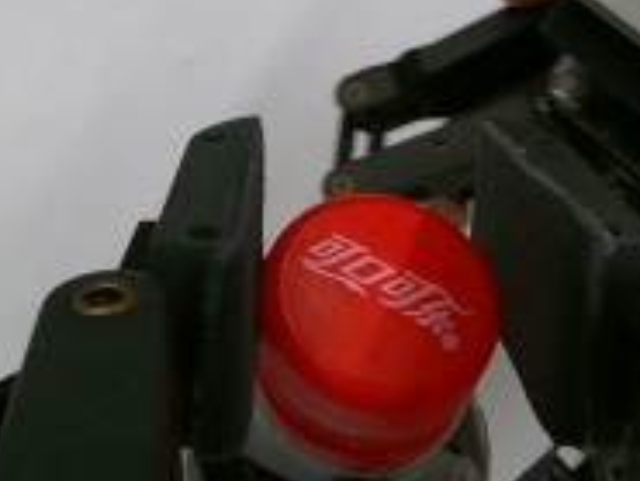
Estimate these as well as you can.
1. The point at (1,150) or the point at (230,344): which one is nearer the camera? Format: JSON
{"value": "point at (230,344)"}
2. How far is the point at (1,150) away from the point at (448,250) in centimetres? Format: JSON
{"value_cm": 26.5}
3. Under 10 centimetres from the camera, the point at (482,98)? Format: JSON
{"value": false}
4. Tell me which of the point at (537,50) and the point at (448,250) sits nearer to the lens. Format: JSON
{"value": "point at (448,250)"}
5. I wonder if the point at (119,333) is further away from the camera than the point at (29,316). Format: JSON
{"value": false}
